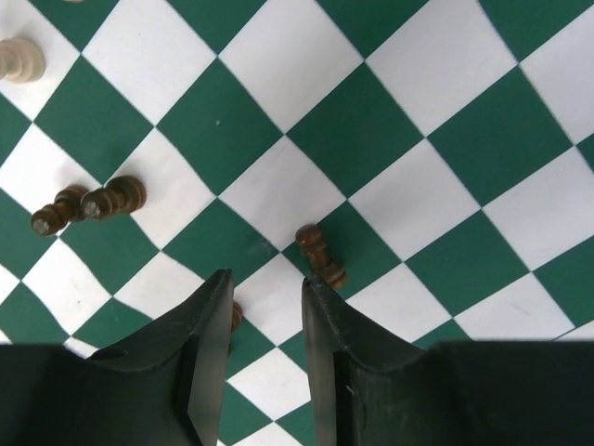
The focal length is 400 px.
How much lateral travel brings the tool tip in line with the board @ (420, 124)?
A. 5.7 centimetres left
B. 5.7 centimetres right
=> B. 5.7 centimetres right
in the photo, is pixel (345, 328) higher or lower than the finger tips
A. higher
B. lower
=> B. lower
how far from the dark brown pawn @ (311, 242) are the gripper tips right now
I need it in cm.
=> 2.6 centimetres.
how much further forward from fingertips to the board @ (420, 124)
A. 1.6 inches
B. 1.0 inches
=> A. 1.6 inches
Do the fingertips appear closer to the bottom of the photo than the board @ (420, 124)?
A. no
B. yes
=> B. yes
